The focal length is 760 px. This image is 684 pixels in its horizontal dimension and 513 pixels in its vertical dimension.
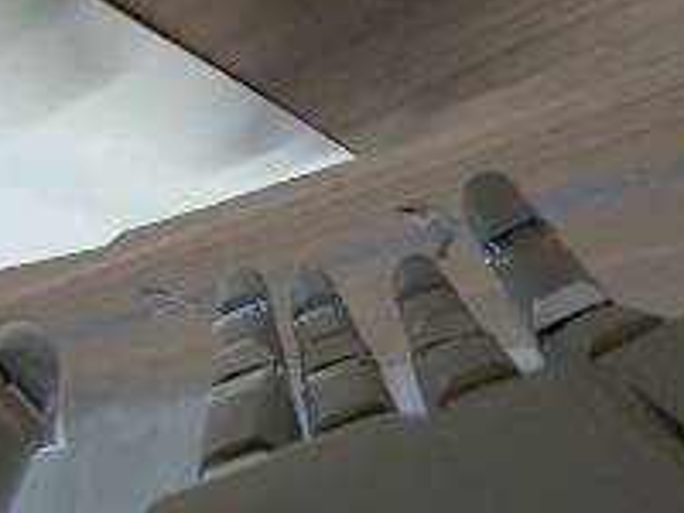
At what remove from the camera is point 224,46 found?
0.17m

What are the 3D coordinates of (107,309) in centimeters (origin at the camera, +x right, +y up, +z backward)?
(-13.4, -2.7, -41.4)

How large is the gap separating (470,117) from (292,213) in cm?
8.8

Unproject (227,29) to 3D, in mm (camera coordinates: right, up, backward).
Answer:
(-27, 48, -170)

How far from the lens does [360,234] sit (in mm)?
322

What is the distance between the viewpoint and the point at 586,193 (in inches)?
11.50

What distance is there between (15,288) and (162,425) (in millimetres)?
408

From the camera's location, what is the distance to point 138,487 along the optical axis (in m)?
0.76

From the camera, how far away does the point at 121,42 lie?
6.54 inches

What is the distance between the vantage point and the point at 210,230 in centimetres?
30.6

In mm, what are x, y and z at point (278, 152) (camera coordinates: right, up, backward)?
(-20, 29, -226)

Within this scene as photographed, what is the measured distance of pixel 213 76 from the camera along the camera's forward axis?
18.4cm

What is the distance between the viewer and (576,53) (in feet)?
0.64

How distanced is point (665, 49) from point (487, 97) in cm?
4.2

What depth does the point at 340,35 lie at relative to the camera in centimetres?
17.6
